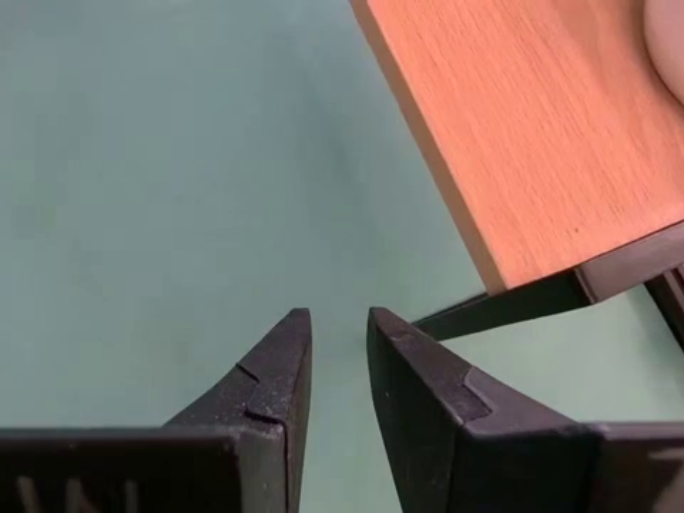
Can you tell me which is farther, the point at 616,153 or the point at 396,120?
the point at 396,120

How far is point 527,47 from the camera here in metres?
0.195

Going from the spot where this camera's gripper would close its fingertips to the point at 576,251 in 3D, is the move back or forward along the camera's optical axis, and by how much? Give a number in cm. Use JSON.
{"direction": "forward", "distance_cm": 6.0}

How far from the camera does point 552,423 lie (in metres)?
0.063

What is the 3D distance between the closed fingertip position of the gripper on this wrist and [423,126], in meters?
0.097

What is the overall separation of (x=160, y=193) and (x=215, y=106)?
0.075 meters

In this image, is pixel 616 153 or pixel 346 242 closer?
pixel 616 153

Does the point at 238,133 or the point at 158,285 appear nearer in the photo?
the point at 158,285

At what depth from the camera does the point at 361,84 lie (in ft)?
1.150

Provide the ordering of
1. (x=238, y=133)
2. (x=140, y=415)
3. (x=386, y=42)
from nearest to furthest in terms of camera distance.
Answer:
(x=386, y=42) < (x=140, y=415) < (x=238, y=133)

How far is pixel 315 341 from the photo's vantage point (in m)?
0.294

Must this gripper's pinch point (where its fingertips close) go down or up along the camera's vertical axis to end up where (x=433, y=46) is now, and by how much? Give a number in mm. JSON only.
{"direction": "up", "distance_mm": 102}

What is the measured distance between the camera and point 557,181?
17.6 centimetres

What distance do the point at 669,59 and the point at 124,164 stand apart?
0.290 meters

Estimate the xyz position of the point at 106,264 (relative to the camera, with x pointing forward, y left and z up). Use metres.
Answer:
(0.275, 0.147, -0.005)

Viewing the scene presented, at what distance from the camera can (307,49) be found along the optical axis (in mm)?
347

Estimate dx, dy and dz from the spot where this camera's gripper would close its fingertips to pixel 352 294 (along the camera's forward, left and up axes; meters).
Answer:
(0.199, -0.004, -0.006)

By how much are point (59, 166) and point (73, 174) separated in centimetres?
1.1

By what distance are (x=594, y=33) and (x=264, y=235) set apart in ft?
0.671

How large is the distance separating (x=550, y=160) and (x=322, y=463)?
20.8 centimetres

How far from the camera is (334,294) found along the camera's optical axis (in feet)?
1.001

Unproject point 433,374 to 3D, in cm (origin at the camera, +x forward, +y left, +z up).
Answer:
(7.5, -1.4, -1.9)

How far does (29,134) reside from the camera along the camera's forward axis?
284 mm

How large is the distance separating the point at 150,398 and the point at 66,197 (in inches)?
5.41

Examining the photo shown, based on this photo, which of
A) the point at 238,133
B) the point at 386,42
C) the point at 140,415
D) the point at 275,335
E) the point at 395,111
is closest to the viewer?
the point at 275,335

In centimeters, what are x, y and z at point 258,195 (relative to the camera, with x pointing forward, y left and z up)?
(31.0, 5.7, 4.1)

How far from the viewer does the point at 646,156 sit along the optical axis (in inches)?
7.41
